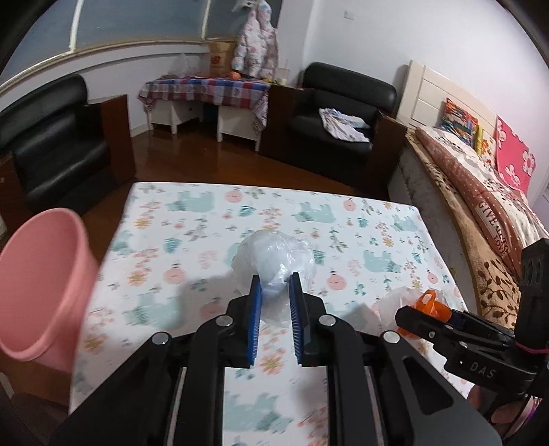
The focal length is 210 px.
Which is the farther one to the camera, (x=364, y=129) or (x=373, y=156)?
(x=364, y=129)

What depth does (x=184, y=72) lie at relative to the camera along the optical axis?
4.529 feet

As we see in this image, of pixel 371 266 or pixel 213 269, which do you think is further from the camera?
pixel 371 266

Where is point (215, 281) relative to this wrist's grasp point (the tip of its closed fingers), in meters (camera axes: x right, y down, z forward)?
(-0.062, 0.023, 0.079)

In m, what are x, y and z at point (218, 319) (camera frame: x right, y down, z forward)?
(-0.024, 0.039, 0.079)

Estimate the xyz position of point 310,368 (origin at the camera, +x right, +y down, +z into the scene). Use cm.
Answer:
(3.2, 12.8, 15.8)

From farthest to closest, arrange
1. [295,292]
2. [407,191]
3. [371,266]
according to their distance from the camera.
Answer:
[407,191]
[371,266]
[295,292]

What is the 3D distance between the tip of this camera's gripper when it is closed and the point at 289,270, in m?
0.016

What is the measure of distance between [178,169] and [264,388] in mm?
1371

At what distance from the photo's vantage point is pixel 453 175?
0.557m

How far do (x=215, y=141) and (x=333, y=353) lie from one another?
1.807 metres

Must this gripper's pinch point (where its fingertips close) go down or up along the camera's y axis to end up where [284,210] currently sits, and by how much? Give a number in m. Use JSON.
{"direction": "up", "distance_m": 0.057}

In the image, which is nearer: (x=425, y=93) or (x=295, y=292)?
(x=295, y=292)

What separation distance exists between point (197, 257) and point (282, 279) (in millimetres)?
142

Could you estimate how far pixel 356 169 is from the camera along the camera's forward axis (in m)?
1.256

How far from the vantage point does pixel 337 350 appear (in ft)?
0.201

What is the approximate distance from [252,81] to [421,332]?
1.664 m

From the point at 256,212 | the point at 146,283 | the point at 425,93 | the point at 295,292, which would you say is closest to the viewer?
the point at 295,292

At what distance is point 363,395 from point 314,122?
1.387 meters

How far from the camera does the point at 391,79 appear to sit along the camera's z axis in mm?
1305

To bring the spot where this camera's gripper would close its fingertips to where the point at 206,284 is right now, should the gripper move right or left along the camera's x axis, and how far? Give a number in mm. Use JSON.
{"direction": "left", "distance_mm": 71}

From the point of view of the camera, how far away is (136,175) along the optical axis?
1.137 meters

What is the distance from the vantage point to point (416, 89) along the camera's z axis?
1173 millimetres

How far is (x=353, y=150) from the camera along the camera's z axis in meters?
1.153

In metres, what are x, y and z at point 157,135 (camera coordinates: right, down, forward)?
(-1.110, -0.853, 1.639)

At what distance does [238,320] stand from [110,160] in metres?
1.251

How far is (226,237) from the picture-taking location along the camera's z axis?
255mm
